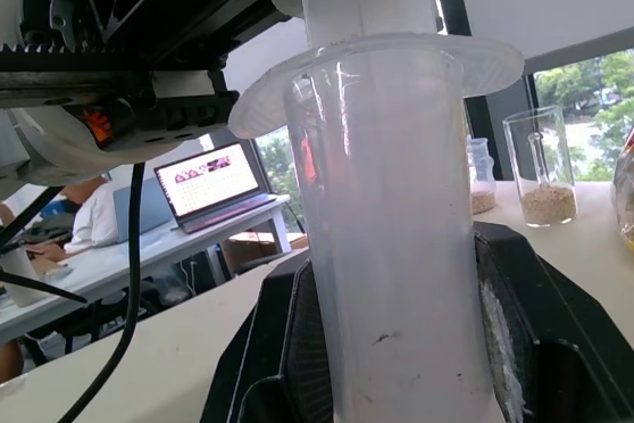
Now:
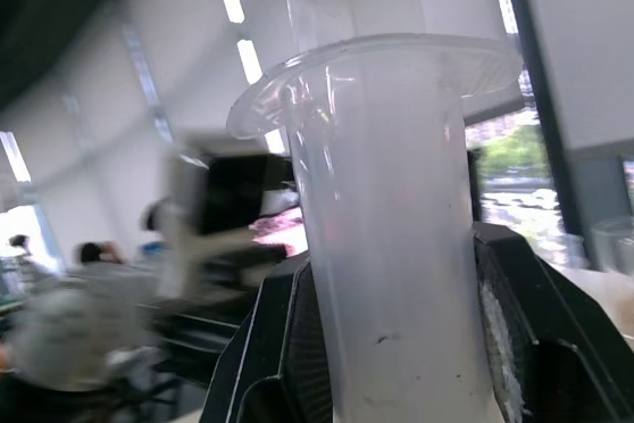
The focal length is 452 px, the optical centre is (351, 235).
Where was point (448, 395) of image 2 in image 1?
moved
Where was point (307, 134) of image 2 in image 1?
moved
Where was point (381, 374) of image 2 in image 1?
moved
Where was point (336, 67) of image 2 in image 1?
moved
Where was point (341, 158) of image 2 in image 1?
moved
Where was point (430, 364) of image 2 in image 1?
moved
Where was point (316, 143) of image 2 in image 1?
moved
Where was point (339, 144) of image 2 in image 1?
moved
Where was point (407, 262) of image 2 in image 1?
moved
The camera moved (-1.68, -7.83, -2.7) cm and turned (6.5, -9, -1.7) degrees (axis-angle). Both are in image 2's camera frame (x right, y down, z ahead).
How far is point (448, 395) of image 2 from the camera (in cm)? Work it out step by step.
Same point in image 1: it moved, so can't triangulate
Depth by eye ≈ 8.3 cm
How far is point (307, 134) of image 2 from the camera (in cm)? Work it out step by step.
Same point in image 1: it moved, so can't triangulate
Depth by eye ≈ 7.9 cm
